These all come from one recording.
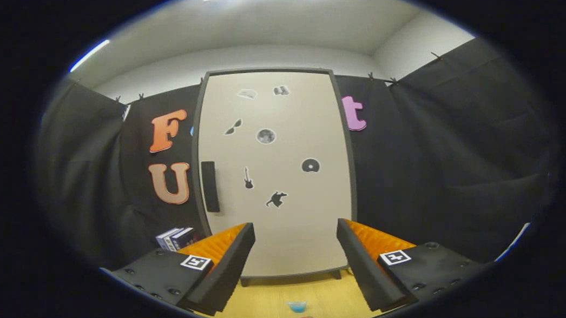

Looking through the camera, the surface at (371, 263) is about seventy-two millimetres away.
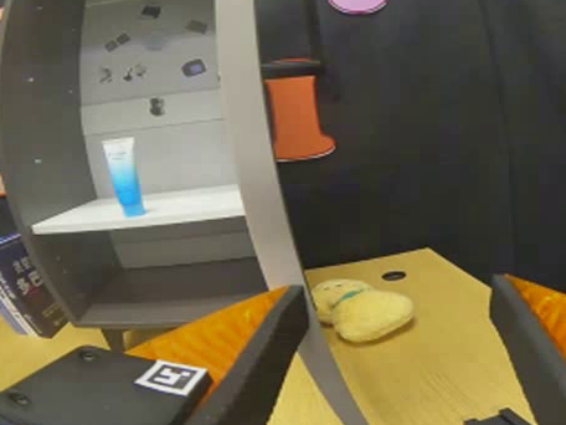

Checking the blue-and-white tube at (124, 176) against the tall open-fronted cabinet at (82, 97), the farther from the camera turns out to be the tall open-fronted cabinet.
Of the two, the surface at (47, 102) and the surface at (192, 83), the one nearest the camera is the surface at (47, 102).
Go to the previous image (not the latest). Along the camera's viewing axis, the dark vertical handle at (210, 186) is three hundred seventy millimetres out.
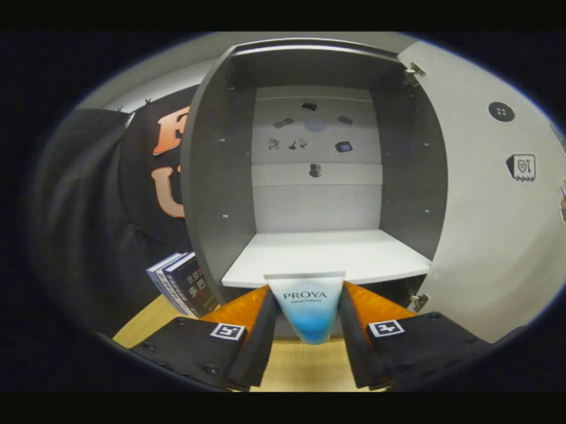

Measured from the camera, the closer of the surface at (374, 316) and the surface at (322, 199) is the surface at (374, 316).
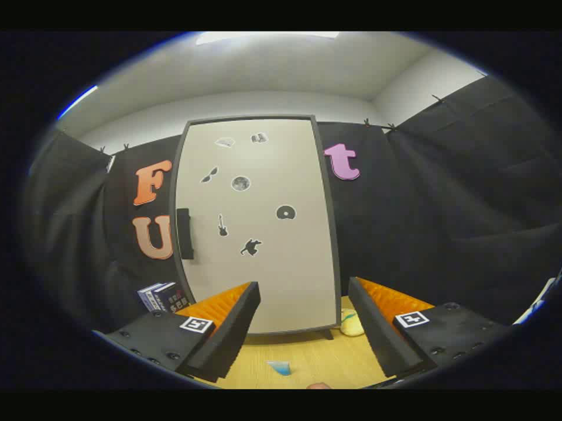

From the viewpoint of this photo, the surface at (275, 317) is four hundred twenty-eight millimetres away.
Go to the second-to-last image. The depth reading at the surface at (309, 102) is four hundred seventy-six millimetres.
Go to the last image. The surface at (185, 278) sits four hundred four millimetres from the camera.
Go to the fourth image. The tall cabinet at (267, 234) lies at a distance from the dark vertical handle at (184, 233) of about one hundred ninety-five millimetres.
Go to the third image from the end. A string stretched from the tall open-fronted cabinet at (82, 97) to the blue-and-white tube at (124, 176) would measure three hundred ninety-seven millimetres.
